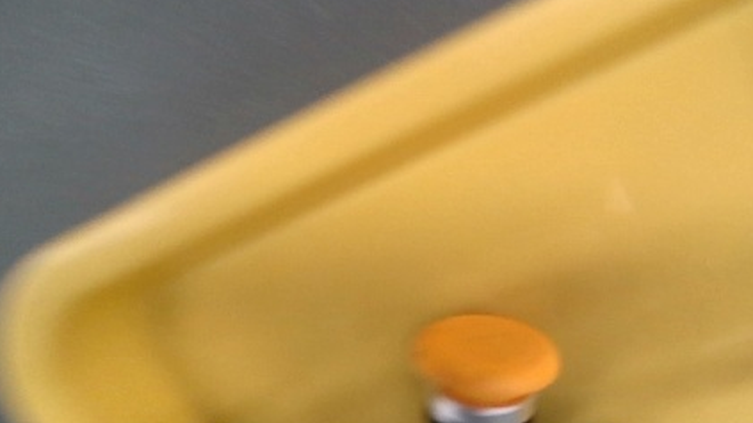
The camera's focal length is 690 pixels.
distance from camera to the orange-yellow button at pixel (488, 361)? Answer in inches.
Approximately 7.0 in.
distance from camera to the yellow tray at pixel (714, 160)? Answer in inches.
Approximately 7.4 in.
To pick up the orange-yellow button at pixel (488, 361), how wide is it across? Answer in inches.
Approximately 1.5 in.
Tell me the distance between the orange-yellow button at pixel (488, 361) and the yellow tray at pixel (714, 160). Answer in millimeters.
Approximately 82 mm.
